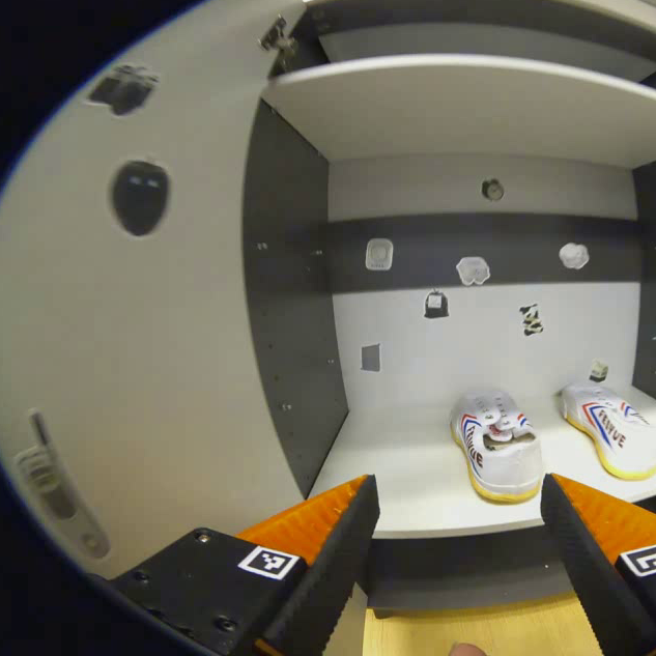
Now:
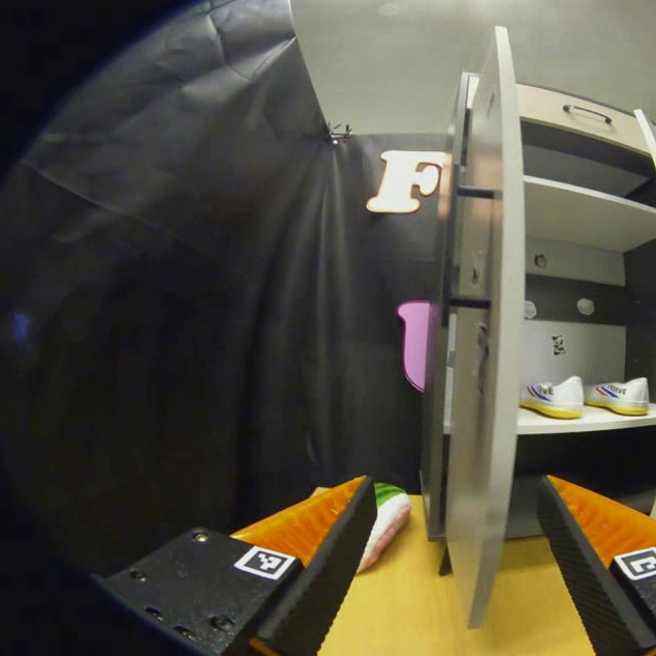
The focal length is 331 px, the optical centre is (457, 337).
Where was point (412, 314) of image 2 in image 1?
hidden
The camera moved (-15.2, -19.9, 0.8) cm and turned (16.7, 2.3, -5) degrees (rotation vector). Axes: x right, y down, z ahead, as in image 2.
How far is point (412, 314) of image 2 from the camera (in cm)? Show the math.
In image 1: hidden, so can't triangulate
Depth by eye ≈ 89.4 cm
